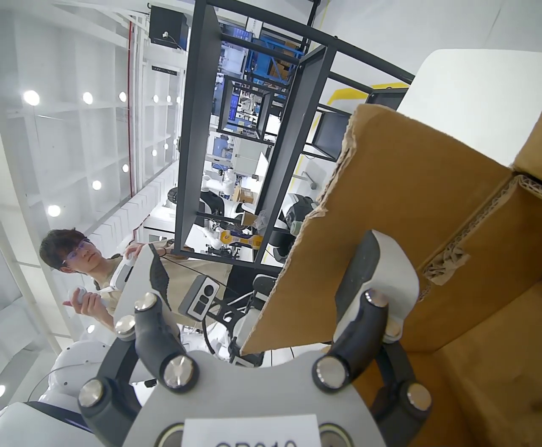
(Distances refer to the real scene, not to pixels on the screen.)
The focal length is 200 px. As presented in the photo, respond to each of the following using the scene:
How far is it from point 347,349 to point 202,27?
0.70m

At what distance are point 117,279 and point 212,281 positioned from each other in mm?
763

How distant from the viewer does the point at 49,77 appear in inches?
121.15

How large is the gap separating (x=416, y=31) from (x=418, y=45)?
0.13m

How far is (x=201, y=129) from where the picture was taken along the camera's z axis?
72.3cm

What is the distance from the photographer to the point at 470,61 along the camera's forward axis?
27.6cm

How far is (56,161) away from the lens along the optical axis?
356.8 centimetres

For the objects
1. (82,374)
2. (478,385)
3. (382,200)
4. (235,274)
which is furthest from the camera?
(235,274)

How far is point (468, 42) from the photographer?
0.80 meters

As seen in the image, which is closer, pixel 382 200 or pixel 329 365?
pixel 329 365

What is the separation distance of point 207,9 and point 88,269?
1077mm

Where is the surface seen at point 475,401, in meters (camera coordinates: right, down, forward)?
(0.243, 0.205, 0.207)

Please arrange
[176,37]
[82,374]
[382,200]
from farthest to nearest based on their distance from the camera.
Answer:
[176,37]
[82,374]
[382,200]

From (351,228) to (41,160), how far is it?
512.3 cm

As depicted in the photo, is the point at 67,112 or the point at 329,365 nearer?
the point at 329,365

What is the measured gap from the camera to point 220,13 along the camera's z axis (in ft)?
8.37

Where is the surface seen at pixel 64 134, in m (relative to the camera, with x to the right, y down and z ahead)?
(-3.781, -1.681, 3.611)

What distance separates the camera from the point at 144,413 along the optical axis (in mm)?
55

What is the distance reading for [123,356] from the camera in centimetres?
7.1

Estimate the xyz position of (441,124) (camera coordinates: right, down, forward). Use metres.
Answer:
(0.296, -0.166, 0.321)

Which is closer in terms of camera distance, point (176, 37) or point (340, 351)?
point (340, 351)

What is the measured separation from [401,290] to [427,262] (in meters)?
0.11

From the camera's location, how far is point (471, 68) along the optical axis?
0.28 metres
